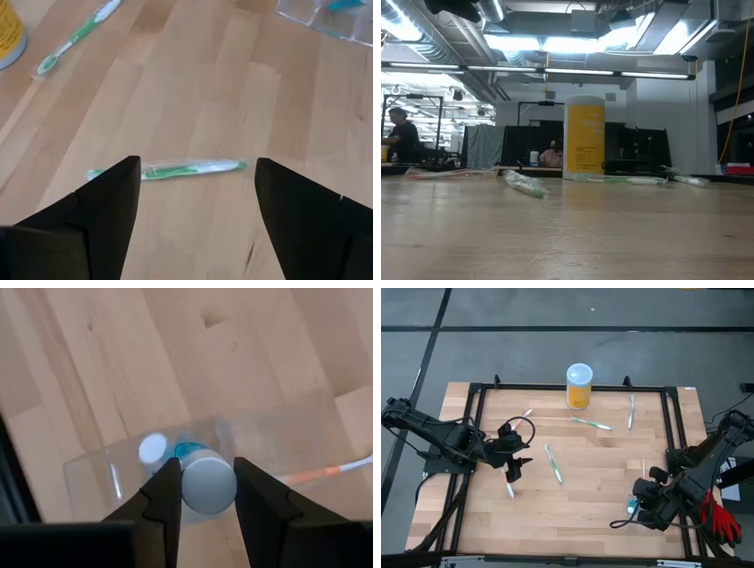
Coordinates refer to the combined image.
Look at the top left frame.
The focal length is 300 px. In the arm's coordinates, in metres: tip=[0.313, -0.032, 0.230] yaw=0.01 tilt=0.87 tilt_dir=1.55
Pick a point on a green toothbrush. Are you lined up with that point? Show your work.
Green toothbrush: at (176, 168)
Where the gripper would land if it went straight down: (170, 247)
Gap right in the image ≈ 0.006 m
Gap up in the image ≈ 0.086 m
Image right, in the arm's axes = (cos(yaw), sin(yaw)) = (cos(0.01), sin(0.01)) = (1.000, 0.010)
Image up, in the arm's axes = (-sin(yaw), cos(yaw)) = (-0.010, 1.000)
Move = gap right × image right + gap up × image up = 0.006 × (1.000, 0.010) + 0.086 × (-0.010, 1.000) = (0.005, 0.086) m
Goal = tip + move = (0.313, -0.032) + (0.005, 0.086) = (0.318, 0.054) m
Distance to move = √(0.005² + 0.086²) = 0.086 m
Lined up (within 0.02 m)? 0.086 ≥ 0.02, so no
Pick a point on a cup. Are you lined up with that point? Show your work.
Cup: at (354, 5)
Where the gripper would land if it went straight down: (170, 247)
Gap right in the image ≈ 0.255 m
Gap up in the image ≈ 0.304 m
Image right, in the arm's axes = (cos(yaw), sin(yaw)) = (cos(0.01), sin(0.01)) = (1.000, 0.010)
Image up, in the arm's axes = (-sin(yaw), cos(yaw)) = (-0.010, 1.000)
Move = gap right × image right + gap up × image up = 0.255 × (1.000, 0.010) + 0.304 × (-0.010, 1.000) = (0.252, 0.307) m
Goal = tip + move = (0.313, -0.032) + (0.252, 0.307) = (0.565, 0.275) m
Distance to move = √(0.252² + 0.307²) = 0.397 m
Lined up (within 0.02 m)? 0.397 ≥ 0.02, so no
